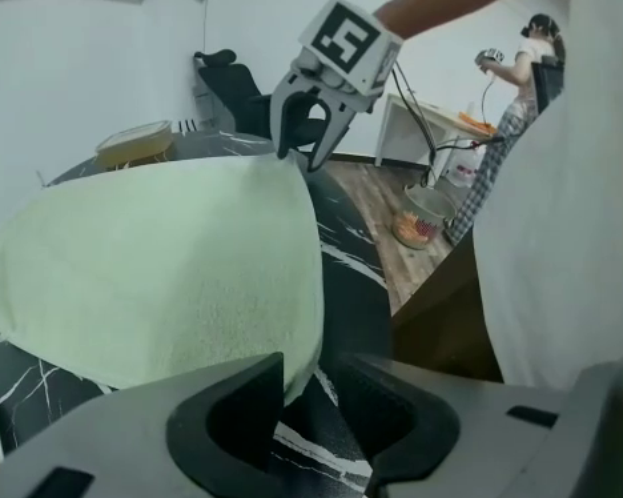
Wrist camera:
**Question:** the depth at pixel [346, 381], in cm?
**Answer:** About 9.9 cm from the camera.

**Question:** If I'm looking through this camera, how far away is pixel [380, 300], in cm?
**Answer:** Maybe 16.2 cm.

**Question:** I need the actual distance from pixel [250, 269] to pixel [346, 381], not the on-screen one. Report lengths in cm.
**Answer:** approx 11.2 cm

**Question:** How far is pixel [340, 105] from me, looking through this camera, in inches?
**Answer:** Approximately 8.2 in.

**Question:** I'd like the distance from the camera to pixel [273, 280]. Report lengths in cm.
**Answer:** I'd estimate 15.9 cm.

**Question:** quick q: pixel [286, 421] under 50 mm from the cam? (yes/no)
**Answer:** no

